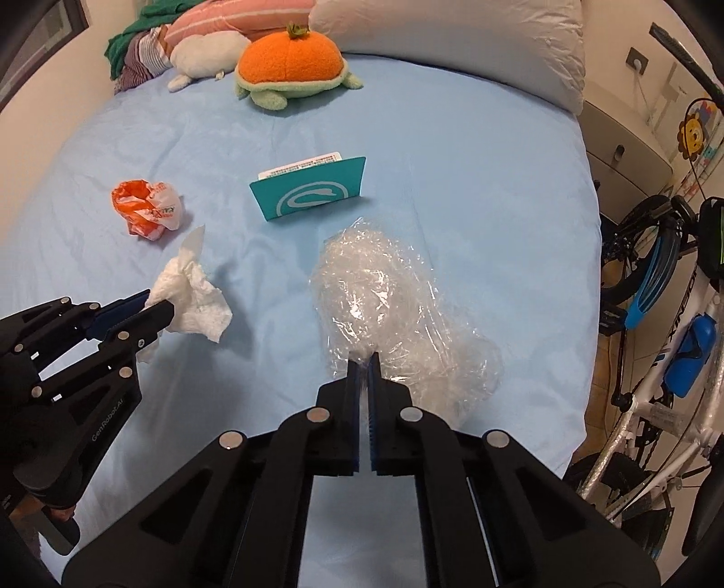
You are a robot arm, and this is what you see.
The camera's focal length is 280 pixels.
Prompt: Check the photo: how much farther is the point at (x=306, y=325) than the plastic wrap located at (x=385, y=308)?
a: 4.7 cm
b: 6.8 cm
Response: b: 6.8 cm

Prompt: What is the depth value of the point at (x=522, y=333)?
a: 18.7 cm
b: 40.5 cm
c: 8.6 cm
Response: a: 18.7 cm

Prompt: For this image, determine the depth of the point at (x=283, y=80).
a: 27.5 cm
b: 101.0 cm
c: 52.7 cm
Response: a: 27.5 cm

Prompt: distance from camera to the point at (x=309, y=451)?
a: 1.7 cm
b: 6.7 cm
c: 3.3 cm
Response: b: 6.7 cm

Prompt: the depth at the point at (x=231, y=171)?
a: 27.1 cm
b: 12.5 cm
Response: a: 27.1 cm

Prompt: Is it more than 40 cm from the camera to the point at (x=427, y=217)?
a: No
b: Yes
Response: a: No

